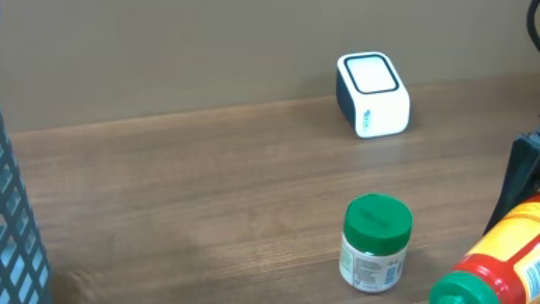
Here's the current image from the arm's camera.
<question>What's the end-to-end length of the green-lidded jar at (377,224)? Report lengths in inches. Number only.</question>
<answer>3.9</answer>
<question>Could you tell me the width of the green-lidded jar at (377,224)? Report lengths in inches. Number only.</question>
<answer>2.5</answer>
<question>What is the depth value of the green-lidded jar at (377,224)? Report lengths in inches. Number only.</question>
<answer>17.3</answer>
